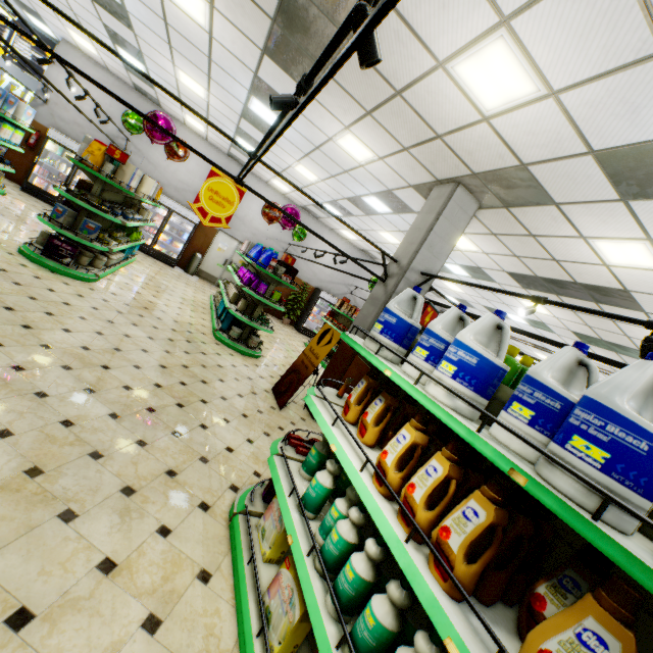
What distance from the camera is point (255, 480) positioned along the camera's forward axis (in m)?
3.55

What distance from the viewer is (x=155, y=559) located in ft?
7.20

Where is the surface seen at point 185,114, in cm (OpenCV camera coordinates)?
(-485, -726, 1120)

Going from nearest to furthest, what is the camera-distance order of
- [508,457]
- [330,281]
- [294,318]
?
[508,457], [294,318], [330,281]

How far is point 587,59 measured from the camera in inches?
111

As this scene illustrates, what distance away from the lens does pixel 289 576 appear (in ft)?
6.64

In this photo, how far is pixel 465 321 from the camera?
83.0 inches

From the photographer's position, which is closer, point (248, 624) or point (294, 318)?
point (248, 624)

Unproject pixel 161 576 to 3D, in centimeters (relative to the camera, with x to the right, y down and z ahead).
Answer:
(-107, 162, 212)

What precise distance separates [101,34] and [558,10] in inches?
433

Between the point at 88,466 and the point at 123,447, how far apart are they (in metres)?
0.39

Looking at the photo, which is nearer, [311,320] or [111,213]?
[111,213]

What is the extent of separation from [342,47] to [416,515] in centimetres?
530

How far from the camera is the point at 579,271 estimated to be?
20.7 feet

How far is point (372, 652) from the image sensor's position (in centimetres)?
141

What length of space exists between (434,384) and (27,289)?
5.79 metres

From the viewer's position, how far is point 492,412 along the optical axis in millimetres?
1979

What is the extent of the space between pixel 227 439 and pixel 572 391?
3570 mm

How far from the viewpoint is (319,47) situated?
14.8 ft

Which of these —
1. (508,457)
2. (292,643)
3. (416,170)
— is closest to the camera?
(508,457)

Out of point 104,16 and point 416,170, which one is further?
point 104,16

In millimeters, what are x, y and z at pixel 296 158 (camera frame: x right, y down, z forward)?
(-843, -4703, 9148)

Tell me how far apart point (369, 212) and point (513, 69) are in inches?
269
